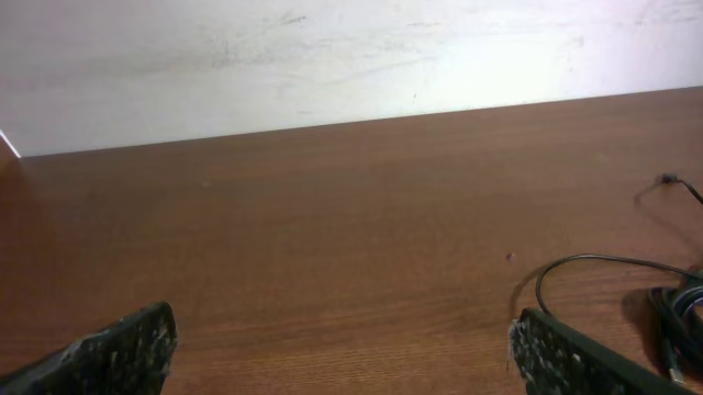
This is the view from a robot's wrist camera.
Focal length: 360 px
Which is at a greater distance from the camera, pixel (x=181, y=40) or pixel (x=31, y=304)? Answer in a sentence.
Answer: My answer is pixel (x=181, y=40).
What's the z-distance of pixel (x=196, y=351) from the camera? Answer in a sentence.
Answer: I'd say 278 mm.
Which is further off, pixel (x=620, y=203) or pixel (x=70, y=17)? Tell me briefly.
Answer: Probably pixel (x=70, y=17).
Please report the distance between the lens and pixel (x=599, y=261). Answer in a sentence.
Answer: I'd estimate 318 mm.
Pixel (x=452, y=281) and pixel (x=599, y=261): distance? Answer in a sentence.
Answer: They're about 135 mm apart.
